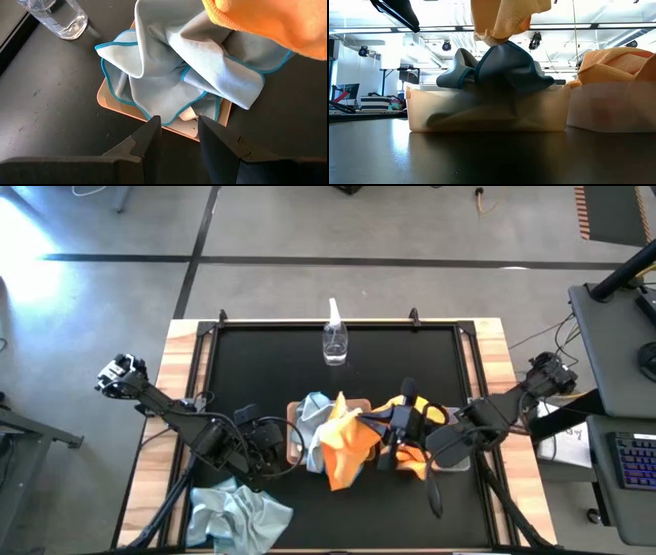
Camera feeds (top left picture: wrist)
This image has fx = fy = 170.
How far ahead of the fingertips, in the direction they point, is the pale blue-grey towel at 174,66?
100 mm.
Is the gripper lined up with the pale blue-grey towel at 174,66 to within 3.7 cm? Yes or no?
Yes.
